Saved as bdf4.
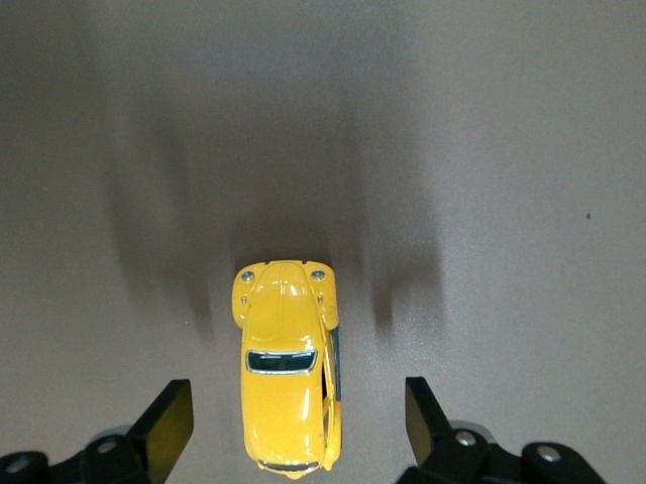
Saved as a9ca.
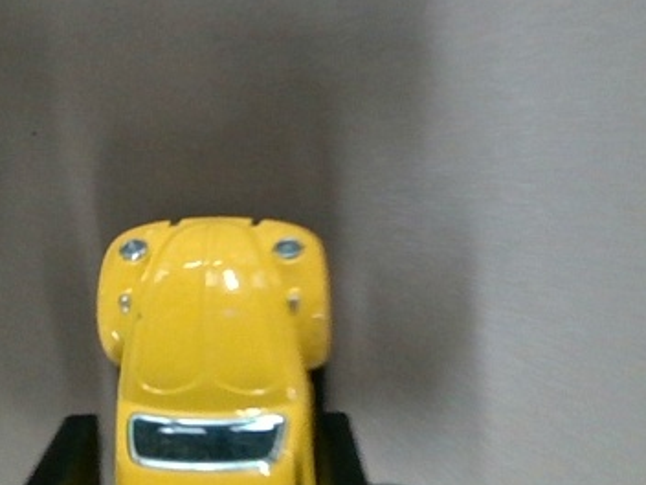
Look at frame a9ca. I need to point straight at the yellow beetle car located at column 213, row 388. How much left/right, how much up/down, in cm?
0.3 cm right, 2.5 cm up.
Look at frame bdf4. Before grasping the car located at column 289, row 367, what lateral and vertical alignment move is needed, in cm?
0.4 cm left, 1.2 cm up.
